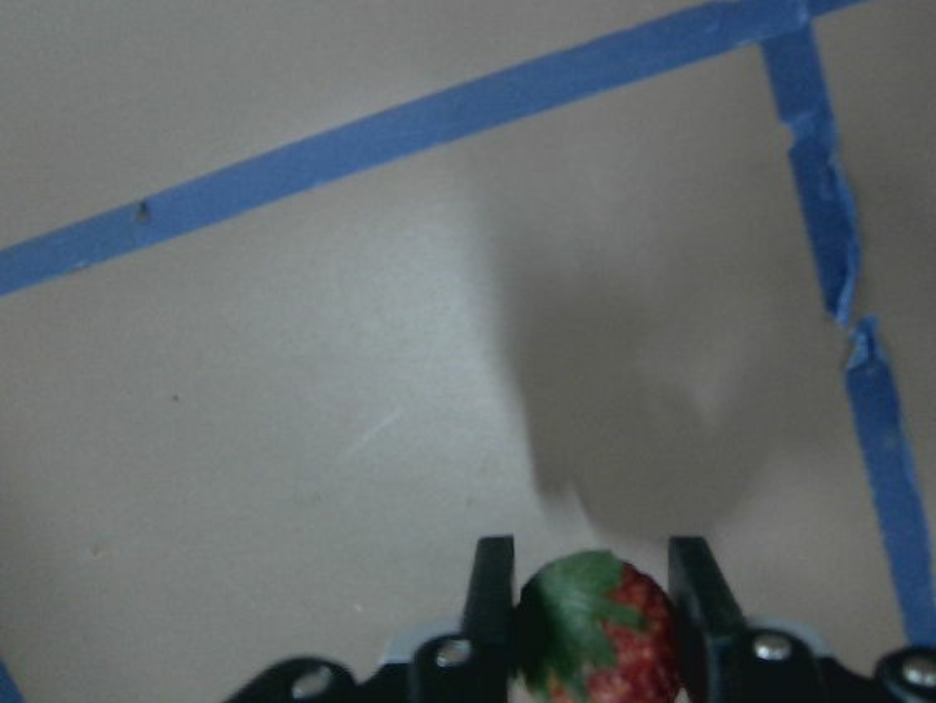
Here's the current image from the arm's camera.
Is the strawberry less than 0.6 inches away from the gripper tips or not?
No
